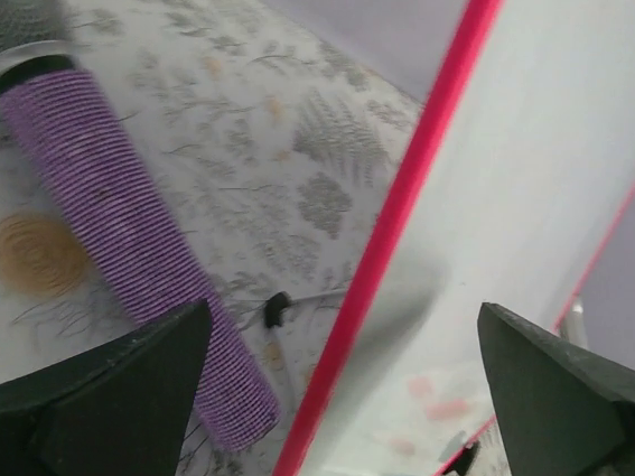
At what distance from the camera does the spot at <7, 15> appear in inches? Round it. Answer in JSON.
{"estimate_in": 8}

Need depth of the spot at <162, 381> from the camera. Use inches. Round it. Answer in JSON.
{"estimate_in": 4}

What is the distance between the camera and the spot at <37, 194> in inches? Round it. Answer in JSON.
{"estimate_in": 9}

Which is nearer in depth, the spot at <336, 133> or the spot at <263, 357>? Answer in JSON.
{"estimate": "spot at <263, 357>"}

